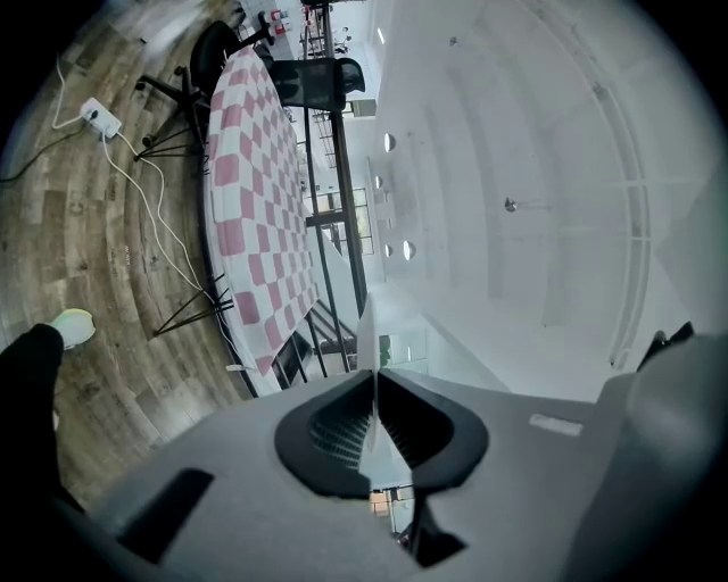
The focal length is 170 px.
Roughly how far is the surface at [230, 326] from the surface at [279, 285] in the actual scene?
93.0 centimeters
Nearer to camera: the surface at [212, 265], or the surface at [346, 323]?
The surface at [212, 265]
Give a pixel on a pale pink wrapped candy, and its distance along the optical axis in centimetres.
Not in view
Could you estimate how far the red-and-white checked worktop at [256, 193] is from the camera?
45.7 centimeters
